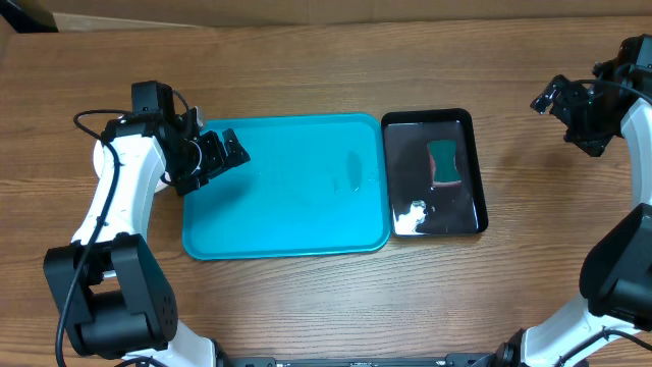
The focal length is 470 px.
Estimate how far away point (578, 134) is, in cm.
74.7
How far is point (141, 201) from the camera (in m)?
0.522
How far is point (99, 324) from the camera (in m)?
0.458
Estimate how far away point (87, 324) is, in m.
0.458
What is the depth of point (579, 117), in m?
0.723
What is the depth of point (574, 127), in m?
0.745
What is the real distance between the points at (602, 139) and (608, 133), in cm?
1.4
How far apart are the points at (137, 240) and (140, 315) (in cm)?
7.8
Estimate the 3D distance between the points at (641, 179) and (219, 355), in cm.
60.7
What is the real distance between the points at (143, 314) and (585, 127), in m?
0.676
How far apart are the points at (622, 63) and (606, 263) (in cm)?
33.2
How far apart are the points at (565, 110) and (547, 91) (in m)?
0.044
